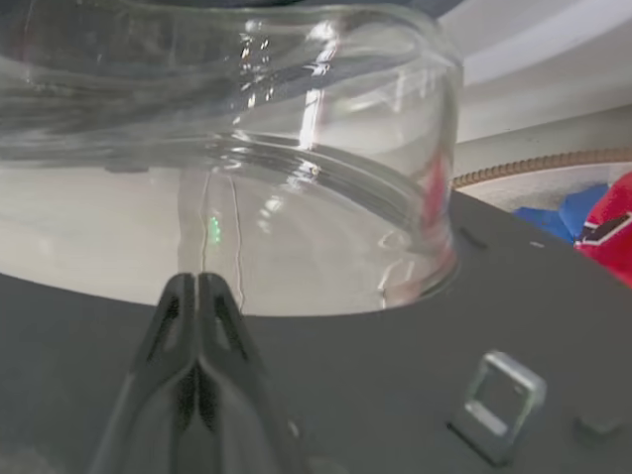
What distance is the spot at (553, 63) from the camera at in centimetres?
About 39.9 cm
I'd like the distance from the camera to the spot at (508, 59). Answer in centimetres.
About 39.8 cm
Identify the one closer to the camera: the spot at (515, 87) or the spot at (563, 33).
The spot at (563, 33)
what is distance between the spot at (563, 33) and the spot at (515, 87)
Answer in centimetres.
About 8.6 cm
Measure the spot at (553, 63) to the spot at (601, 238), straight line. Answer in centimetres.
About 14.0 cm
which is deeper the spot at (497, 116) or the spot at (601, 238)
The spot at (497, 116)
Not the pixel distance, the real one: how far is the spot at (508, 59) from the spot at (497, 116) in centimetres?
About 12.4 cm
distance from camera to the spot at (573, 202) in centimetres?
About 50.3 cm
